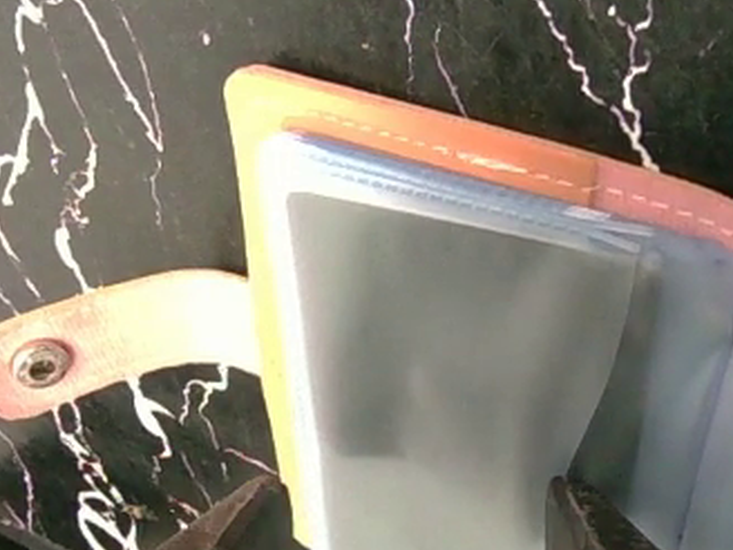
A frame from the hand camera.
Query: Taking the card holder seen at x=452, y=376 as the closer one, how much farther is point x=5, y=157?
[A] 126 mm
[B] 66 mm
Result: B
Query: Please report the distance between the lens and point x=240, y=5.
[A] 148 mm
[B] 41 mm
[C] 279 mm
[D] 78 mm
Result: A
Query: Camera distance of point x=702, y=365?
[A] 81 mm
[B] 117 mm
Result: B
Query: Camera-wise, point x=729, y=166 or point x=43, y=475, which is closer?
[A] point x=43, y=475
[B] point x=729, y=166
Result: B
Query: camera to point x=34, y=186 distance pls
[A] 142 mm
[B] 206 mm
Result: B
Query: Depth reading at point x=678, y=97?
[A] 51 mm
[B] 112 mm
Result: B
